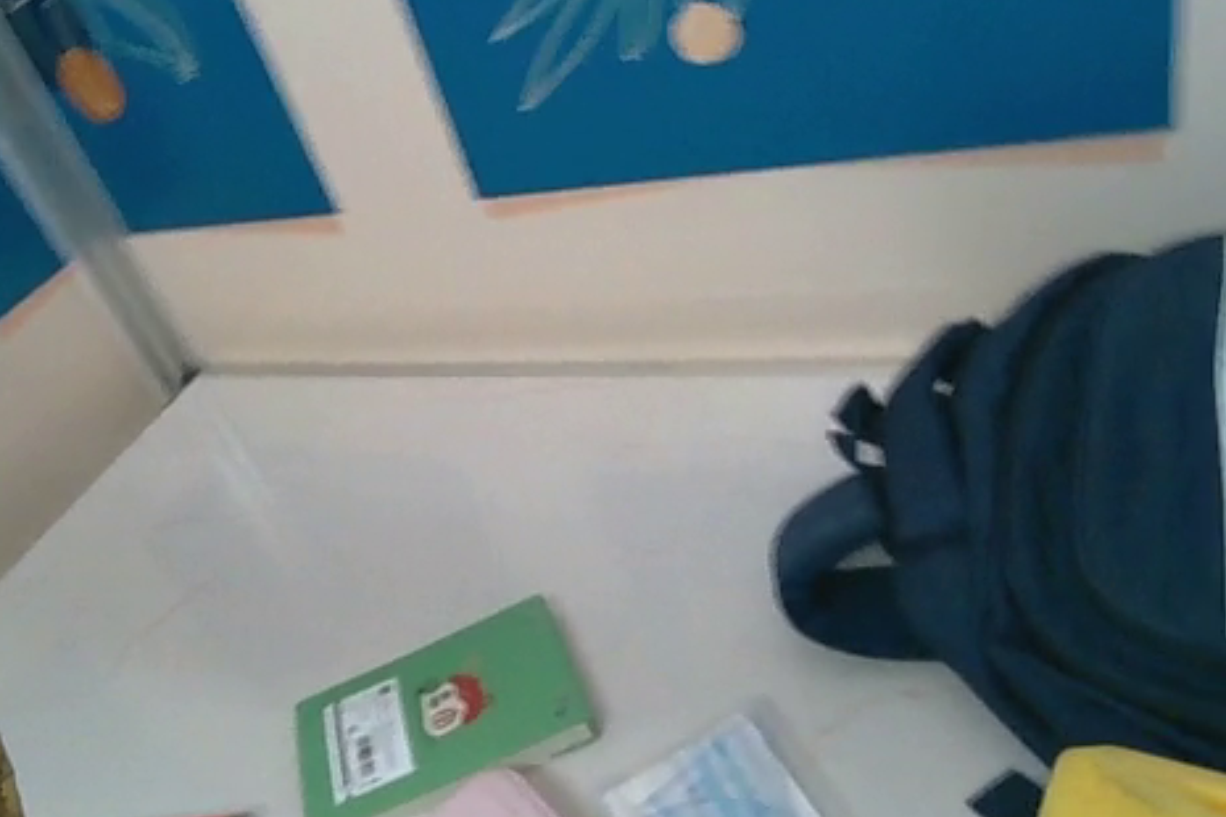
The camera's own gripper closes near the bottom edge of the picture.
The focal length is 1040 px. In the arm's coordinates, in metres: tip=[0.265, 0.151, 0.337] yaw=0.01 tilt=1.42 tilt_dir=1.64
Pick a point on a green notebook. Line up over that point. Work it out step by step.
Green notebook: at (494, 694)
Going straight down, the gripper lands: below the image
Gap right in the image ≈ -0.123 m
Gap up in the image ≈ 0.280 m
Image right, in the arm's axes = (cos(yaw), sin(yaw)) = (cos(0.01), sin(0.01)) = (1.000, 0.010)
Image up, in the arm's axes = (-sin(yaw), cos(yaw)) = (-0.010, 1.000)
Move = gap right × image right + gap up × image up = -0.123 × (1.000, 0.010) + 0.280 × (-0.010, 1.000) = (-0.126, 0.279) m
New position = tip + move = (0.265, 0.151) + (-0.126, 0.279) = (0.139, 0.430) m
Length of the move = √((-0.126)² + 0.279²) = 0.306 m
Already lined up (within 0.02 m)? 0.306 ≥ 0.02, so no
